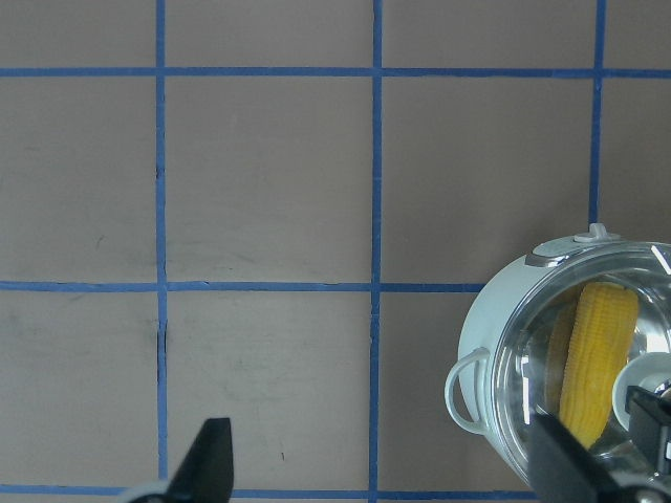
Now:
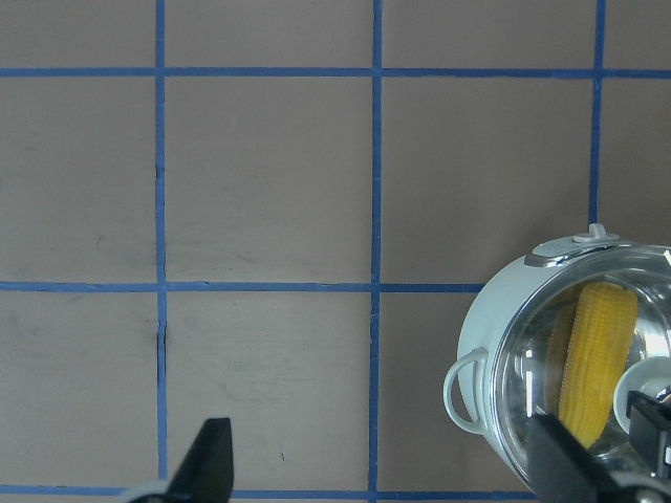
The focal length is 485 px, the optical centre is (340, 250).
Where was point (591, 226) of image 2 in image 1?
[592, 226]
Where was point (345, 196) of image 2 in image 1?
[345, 196]
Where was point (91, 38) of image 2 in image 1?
[92, 37]
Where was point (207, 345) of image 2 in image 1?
[207, 345]
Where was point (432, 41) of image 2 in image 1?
[432, 41]
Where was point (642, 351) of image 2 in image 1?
[642, 350]
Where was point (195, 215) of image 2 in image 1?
[195, 215]
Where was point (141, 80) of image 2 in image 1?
[140, 79]
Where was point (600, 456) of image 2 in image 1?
[601, 455]
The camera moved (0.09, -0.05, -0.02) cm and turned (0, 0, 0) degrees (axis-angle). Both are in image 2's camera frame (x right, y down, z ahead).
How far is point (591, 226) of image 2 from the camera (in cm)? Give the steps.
In image 1: (592, 226)
Lens distortion: small
Without the rotation = (592, 226) rotated by (0, 0, 0) degrees = (592, 226)
Parallax in x = 592 − 591 = 1 px, too small to triangulate
Estimated depth ≈ 45.5 cm
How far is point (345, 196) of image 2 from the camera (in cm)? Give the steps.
In image 1: (345, 196)
Lens distortion: small
Without the rotation = (345, 196) rotated by (0, 0, 0) degrees = (345, 196)
Parallax in x = 345 − 345 = 0 px, too small to triangulate
Estimated depth ≈ 54.2 cm
